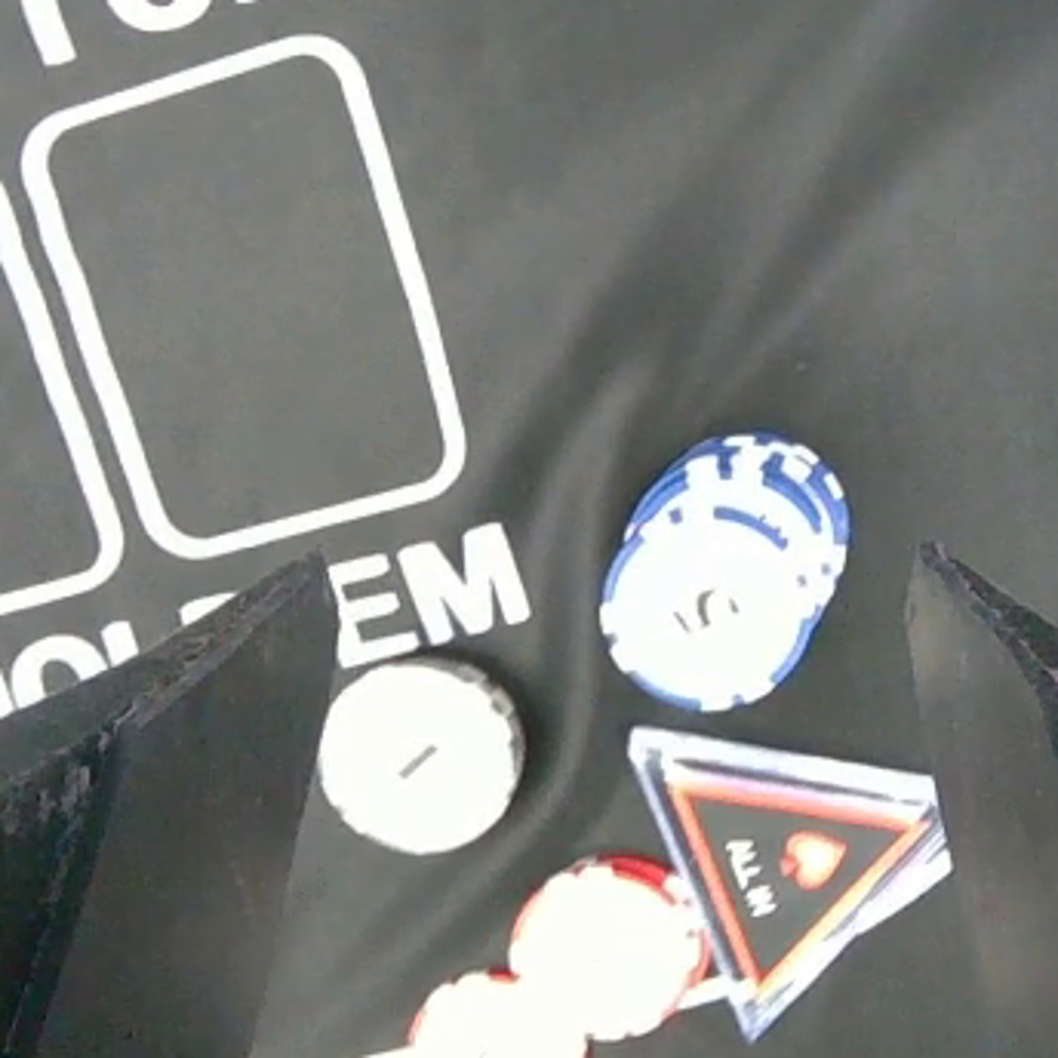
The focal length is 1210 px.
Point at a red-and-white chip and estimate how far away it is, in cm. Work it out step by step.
Position in the image: (610, 933)
Endpoints: (547, 883), (684, 998)
Apparent size = sqrt((684 - 547)^2 + (998 - 883)^2) = 179 px
Actual size: about 3.9 cm
Distance from the camera = focal length * actual size / apparent size = 1210 * 3.9 / 179 = 26.4 cm
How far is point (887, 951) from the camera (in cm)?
26.2
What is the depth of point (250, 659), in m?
0.120
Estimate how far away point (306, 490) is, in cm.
25.0
